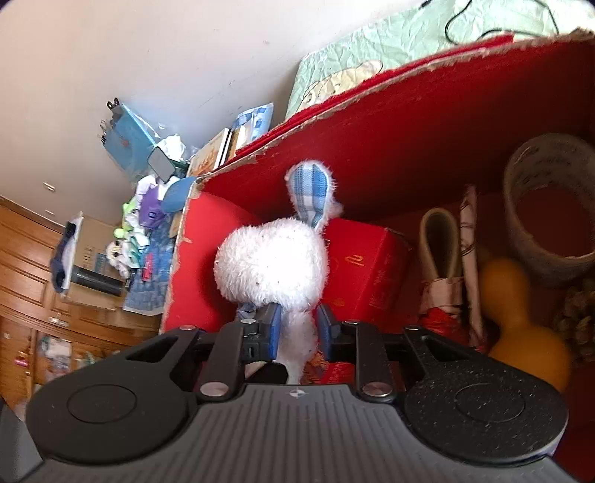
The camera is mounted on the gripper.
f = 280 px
Could you work out the distance between the surface at (256,292) and the surface at (454,114)?
14.3 centimetres
am i right that the surface at (406,266) is further from camera than the surface at (128,116)
no
What's the camera's distance to the surface at (81,344)?
168.3 centimetres
How far is the surface at (285,197) located from the surface at (406,266)?
10.8 centimetres
